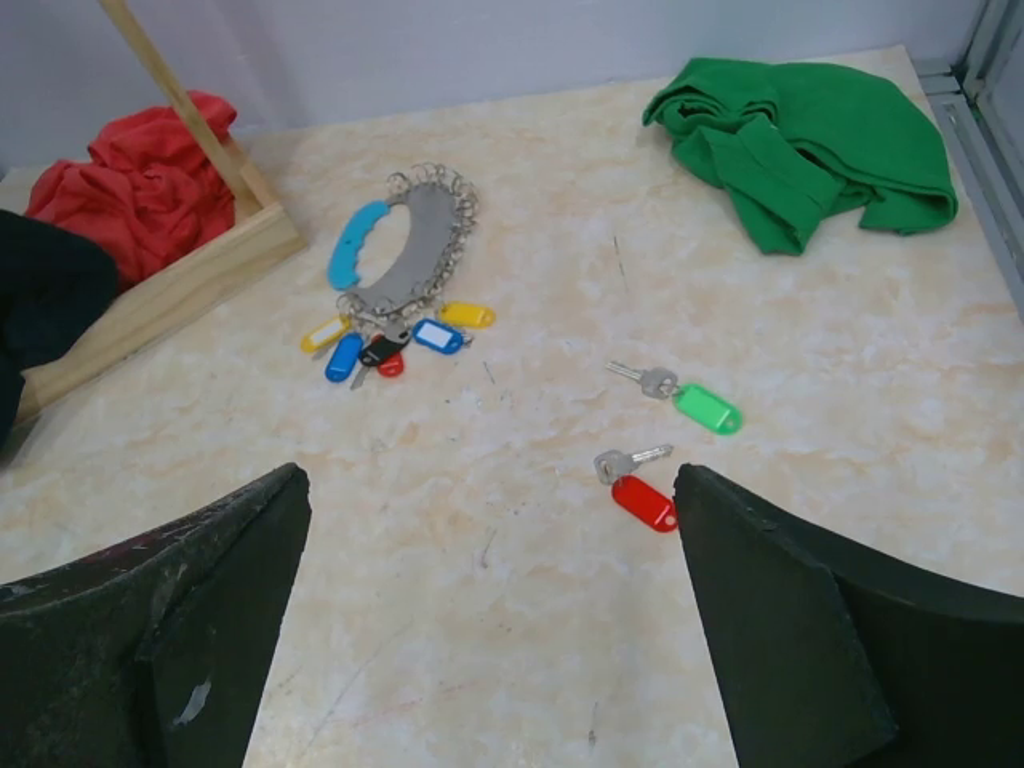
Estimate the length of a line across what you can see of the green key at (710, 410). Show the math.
Real size ≈ 4.6 cm
Edges: (680, 393), (739, 428)
Size in pixels = sqrt((739 - 680)^2 + (428 - 393)^2) = 69 px
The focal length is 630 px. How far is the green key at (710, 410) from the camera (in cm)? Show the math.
Depth = focal length * real size / size in pixels = 630 * 4.6 / 69 = 42.0 cm
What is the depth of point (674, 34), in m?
0.625
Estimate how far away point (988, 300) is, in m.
0.434
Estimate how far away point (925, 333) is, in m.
0.430
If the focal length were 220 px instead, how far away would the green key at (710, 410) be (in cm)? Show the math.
Depth = focal length * real size / size in pixels = 220 * 4.6 / 69 = 14.7 cm
